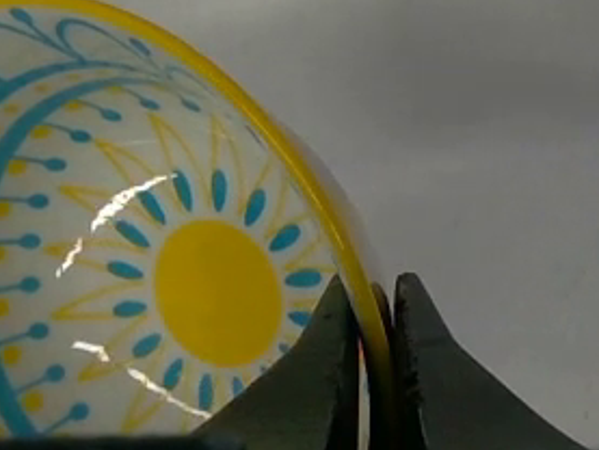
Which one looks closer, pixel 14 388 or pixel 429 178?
pixel 14 388

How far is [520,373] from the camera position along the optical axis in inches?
10.68

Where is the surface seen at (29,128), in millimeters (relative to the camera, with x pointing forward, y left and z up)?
(170, 52, 19)

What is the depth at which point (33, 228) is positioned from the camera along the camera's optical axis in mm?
181

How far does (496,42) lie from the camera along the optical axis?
24.1cm

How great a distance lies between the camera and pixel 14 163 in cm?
17.4

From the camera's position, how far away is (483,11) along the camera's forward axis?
23.9cm

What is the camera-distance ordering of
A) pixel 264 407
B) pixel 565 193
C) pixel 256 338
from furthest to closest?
pixel 565 193
pixel 256 338
pixel 264 407

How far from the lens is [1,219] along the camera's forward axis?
179 mm

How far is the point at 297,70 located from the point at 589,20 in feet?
0.295

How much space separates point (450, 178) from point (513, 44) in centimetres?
4.5

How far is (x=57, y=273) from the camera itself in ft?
0.605

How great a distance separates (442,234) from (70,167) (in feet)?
0.422

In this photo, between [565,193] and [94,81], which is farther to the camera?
[565,193]

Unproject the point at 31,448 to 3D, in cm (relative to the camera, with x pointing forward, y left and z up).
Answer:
(3.7, 1.1, -0.9)

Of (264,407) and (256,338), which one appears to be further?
(256,338)

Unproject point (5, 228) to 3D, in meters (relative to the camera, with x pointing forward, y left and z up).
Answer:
(0.180, 0.059, 0.000)

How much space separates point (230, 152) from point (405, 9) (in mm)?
103

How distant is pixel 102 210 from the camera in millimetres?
180

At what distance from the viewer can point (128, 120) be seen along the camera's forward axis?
6.71 inches

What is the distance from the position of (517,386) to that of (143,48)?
181 mm

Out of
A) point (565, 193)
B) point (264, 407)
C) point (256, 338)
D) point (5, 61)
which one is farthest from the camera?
point (565, 193)

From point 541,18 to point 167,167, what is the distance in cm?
12.2
